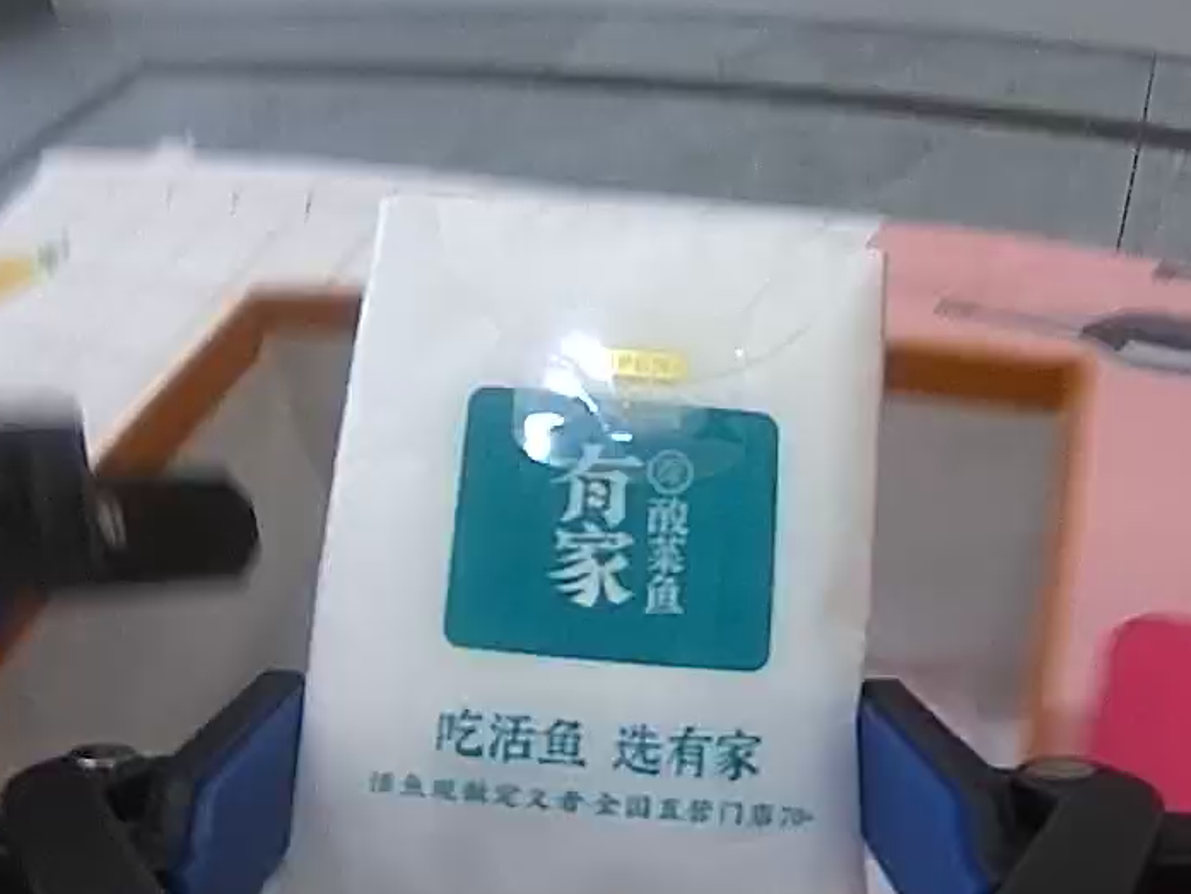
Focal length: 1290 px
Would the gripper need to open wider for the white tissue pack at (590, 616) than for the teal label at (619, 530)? yes
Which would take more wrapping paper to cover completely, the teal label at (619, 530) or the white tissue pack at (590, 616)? the white tissue pack
